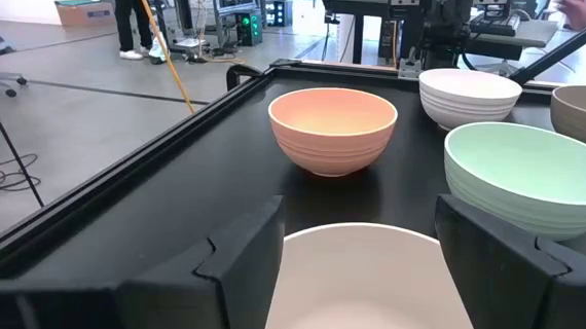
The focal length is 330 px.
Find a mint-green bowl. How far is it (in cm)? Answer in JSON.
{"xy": [526, 173], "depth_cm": 35.1}
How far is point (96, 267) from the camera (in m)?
0.28
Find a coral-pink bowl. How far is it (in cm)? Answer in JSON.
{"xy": [332, 121], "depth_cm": 44.9}
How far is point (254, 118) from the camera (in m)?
0.55
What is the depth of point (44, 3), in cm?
486.3
